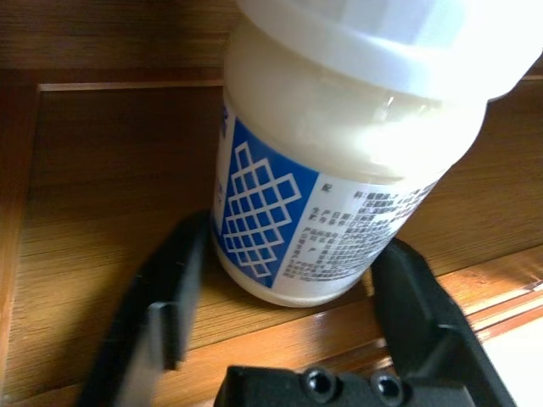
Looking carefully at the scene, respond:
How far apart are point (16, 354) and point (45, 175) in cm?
6.8

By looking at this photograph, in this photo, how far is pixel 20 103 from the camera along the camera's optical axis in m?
0.146

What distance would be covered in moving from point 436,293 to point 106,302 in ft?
0.310

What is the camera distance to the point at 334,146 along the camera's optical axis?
0.059 meters

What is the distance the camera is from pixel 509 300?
0.417 ft

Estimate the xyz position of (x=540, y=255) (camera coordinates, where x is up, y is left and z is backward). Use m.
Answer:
(-0.022, -0.118, -0.144)

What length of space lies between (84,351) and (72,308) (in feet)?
0.047

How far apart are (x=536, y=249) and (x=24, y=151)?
22.0 cm

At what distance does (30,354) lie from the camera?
0.292 feet

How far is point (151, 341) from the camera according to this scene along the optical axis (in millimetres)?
70

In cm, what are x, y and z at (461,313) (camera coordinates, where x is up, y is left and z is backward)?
(-2.6, -4.6, -7.9)

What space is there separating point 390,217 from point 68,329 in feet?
0.306

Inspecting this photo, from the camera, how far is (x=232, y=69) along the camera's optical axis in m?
0.068

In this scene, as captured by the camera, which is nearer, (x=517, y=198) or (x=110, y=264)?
(x=110, y=264)

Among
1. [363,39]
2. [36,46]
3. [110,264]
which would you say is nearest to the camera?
[363,39]

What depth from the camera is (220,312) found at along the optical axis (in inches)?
4.15

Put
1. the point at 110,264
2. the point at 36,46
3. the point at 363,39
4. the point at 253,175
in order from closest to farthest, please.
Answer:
the point at 363,39 → the point at 253,175 → the point at 110,264 → the point at 36,46

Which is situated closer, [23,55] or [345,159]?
[345,159]

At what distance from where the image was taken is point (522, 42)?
52 millimetres

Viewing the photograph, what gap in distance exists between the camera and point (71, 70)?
0.530 feet

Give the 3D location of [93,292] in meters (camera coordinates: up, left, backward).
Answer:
(-0.027, 0.055, -0.103)

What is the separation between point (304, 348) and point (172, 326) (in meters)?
0.043
